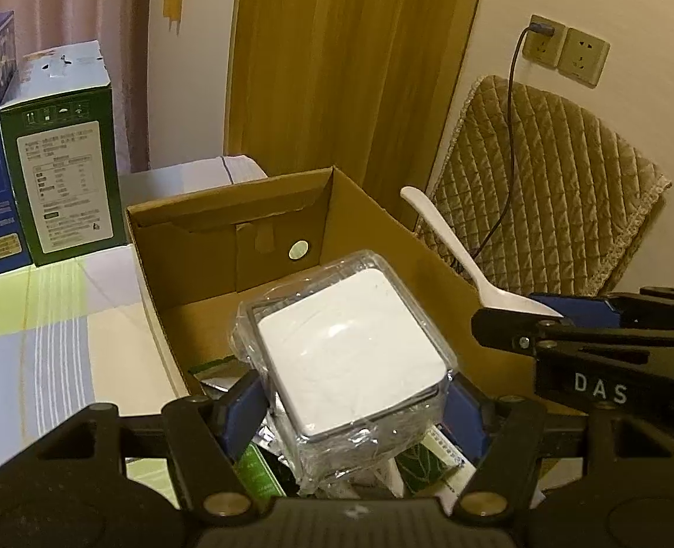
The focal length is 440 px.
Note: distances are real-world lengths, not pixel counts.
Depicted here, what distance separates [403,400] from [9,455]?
34.7cm

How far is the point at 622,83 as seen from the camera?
0.560 m

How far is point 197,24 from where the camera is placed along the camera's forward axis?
2.287 feet

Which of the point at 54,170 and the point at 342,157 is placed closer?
the point at 54,170

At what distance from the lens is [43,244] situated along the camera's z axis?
427 millimetres

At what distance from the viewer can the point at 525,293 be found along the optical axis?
0.749 metres

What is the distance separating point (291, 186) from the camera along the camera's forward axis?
413 mm

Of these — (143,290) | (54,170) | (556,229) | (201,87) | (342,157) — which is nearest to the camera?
(143,290)

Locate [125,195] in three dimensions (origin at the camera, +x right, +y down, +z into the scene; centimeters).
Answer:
(-30.1, -11.0, 56.6)

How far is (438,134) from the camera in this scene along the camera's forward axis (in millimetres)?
938

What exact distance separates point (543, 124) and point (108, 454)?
776 mm

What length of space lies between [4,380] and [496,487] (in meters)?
0.435

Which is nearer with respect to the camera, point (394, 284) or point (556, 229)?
point (394, 284)

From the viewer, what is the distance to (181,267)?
401 millimetres

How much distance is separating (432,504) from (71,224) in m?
0.500

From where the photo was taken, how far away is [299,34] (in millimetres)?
619

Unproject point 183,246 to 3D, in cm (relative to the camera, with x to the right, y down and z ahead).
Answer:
(-14.2, -2.5, 38.8)

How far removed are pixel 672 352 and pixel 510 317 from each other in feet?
0.261

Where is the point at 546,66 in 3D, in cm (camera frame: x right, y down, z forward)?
(38.0, -38.2, 67.3)

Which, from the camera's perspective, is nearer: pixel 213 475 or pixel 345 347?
pixel 213 475

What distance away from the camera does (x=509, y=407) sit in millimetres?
97

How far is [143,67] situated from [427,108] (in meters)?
0.916

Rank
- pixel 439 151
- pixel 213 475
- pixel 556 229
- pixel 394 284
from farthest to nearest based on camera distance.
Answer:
pixel 439 151 → pixel 556 229 → pixel 394 284 → pixel 213 475
